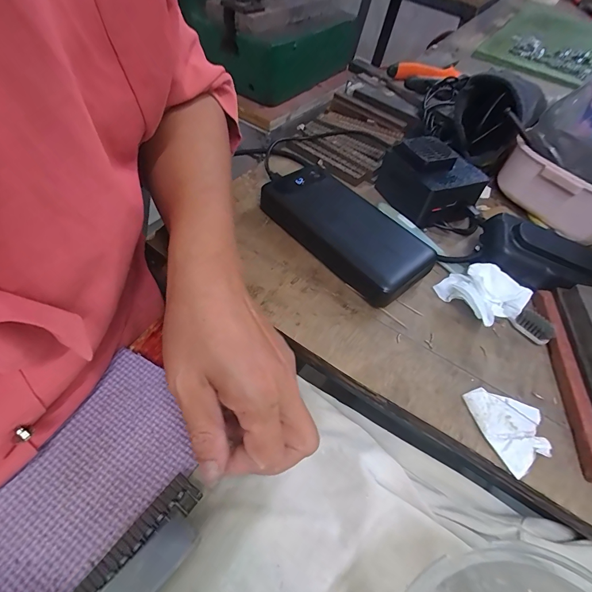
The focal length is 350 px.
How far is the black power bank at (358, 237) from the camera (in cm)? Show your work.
Edge pixels: (280, 176), (411, 287)
True size ≈ 15.2 cm
Size in pixels = √((411 − 280)² + (287 − 176)²) = 172 px
Depth = focal length × true size ÷ size in pixels = 350 × 15.2 ÷ 172 = 30.9 cm
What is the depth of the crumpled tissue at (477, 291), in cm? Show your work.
Edge pixels: (451, 273), (519, 314)
True size ≈ 6.4 cm
Size in pixels = √((519 − 451)² + (314 − 273)²) = 79 px
Depth = focal length × true size ÷ size in pixels = 350 × 6.4 ÷ 79 = 28.4 cm
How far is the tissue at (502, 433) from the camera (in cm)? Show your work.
Edge pixels: (465, 393), (526, 475)
True size ≈ 6.6 cm
Size in pixels = √((526 − 465)² + (475 − 393)²) = 102 px
Depth = focal length × true size ÷ size in pixels = 350 × 6.6 ÷ 102 = 22.6 cm
